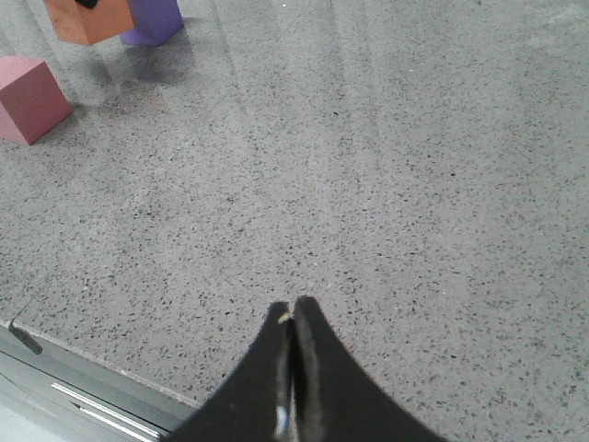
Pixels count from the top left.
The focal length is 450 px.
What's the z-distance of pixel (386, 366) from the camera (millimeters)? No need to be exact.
241

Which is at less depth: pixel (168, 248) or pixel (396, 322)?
pixel (396, 322)

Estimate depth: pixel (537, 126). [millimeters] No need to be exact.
360

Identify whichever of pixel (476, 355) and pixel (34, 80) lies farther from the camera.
pixel (34, 80)

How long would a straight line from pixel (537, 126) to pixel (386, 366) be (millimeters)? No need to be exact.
238

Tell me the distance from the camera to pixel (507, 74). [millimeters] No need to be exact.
418

